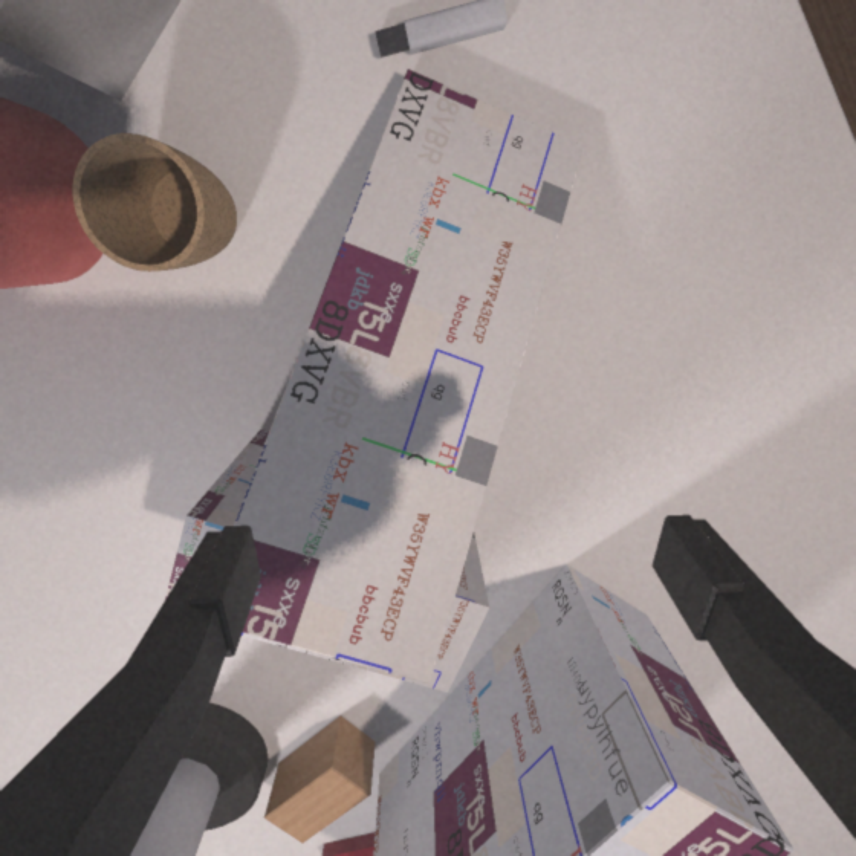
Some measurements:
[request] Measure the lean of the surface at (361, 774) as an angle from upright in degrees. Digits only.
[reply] 0
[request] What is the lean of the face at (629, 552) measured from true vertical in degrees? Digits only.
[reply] 90
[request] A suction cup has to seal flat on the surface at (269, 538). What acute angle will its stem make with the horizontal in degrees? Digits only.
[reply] 61
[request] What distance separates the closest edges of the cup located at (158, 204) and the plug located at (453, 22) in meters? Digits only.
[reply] 0.082
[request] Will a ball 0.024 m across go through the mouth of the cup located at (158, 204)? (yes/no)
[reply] yes
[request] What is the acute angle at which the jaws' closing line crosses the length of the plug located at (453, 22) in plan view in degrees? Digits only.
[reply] 13
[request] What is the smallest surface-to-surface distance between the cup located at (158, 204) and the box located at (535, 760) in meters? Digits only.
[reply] 0.237
